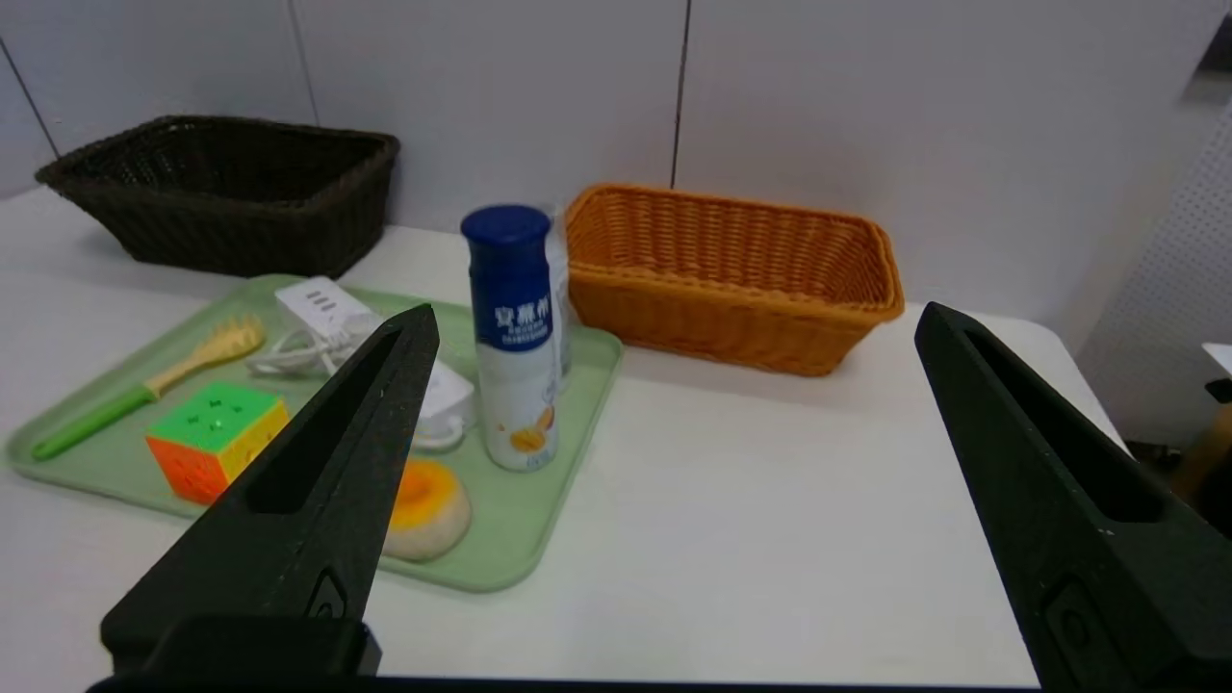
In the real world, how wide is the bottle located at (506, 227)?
4.3 centimeters

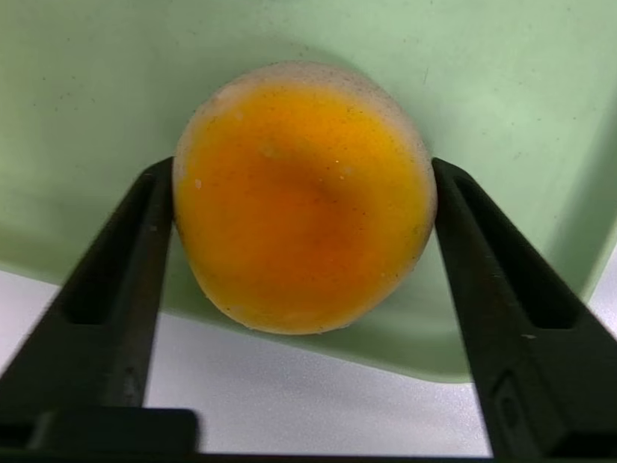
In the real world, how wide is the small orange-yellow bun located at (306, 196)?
6.0 centimeters

